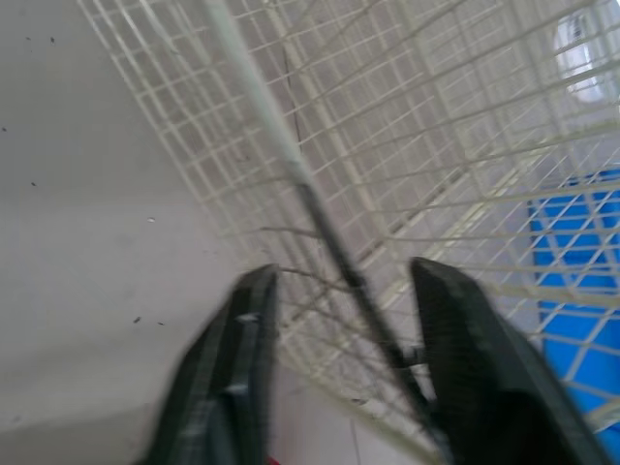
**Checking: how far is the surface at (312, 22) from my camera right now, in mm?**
Approx. 195 mm.

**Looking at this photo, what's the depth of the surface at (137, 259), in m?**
Approx. 0.146 m.

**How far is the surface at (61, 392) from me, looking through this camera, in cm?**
Approx. 13.2 cm.

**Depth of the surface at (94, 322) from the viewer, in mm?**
Approx. 138 mm.

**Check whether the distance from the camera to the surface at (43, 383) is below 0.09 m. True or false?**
False.

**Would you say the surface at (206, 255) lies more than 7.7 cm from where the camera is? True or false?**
True.

